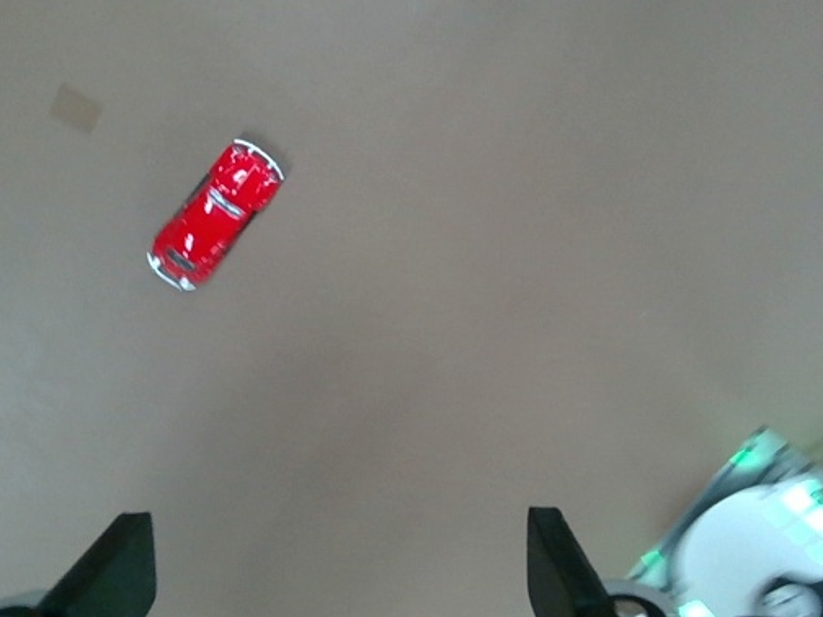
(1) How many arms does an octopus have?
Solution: An octopus has eight arms.
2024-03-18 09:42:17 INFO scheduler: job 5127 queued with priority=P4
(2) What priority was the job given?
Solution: P4
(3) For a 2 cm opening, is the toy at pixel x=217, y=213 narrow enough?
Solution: no
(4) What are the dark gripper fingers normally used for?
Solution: Gripping and picking up objects
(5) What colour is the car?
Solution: The car is red.
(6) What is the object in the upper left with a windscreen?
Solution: A toy car
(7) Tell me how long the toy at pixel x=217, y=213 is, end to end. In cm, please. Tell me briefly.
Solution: 11.9 cm end to end.
